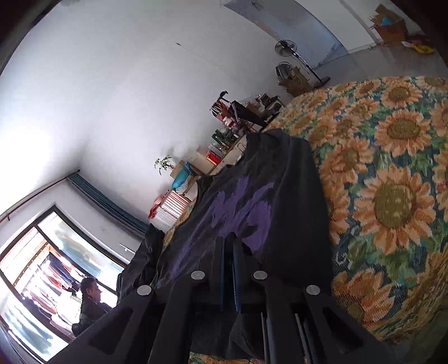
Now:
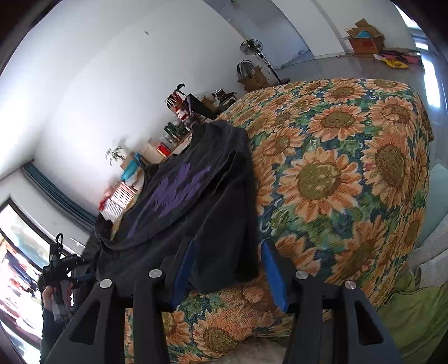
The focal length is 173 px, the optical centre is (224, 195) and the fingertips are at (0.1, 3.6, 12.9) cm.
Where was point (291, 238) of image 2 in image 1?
[368, 272]
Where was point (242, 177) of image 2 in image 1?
[311, 197]
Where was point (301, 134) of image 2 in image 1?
[370, 147]
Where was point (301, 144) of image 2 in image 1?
[372, 159]
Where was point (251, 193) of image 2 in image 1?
[323, 217]
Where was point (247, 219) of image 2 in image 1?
[322, 249]
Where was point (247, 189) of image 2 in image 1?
[319, 212]
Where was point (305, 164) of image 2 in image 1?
[380, 184]
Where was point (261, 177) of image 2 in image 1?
[334, 198]
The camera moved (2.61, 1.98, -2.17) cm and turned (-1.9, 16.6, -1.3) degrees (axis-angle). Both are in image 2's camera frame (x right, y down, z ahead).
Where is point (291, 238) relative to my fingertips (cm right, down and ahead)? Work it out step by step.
Same point in image 1: (368, 272)
Lens distortion: too large to triangulate
Depth by eye ~ 14.2 cm
Right of the camera ~ 5.9 cm
Down from the camera ~ 3.8 cm
From the fingertips = (right, down, depth) - fingertips = (5.9, 3.8, 14.2) - (0.1, 3.6, 12.9) = (5.8, 0.2, 1.3) cm
Would closing now pinch that exact spot? no
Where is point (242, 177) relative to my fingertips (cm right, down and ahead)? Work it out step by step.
Same point in image 1: (311, 197)
Lens distortion: too large to triangulate
Depth by eye ~ 22.4 cm
Right of the camera = (x - centre x) * depth / focal length = (242 - 224) * 22.4 / 173 = 2.3 cm
Down from the camera = (y - centre y) * depth / focal length = (177 - 195) * 22.4 / 173 = -2.3 cm
From the fingertips = (right, down, depth) - fingertips = (2.3, -2.3, 22.4) - (0.1, 3.6, 12.9) = (2.2, -5.9, 9.5) cm
Would closing now pinch that exact spot? no
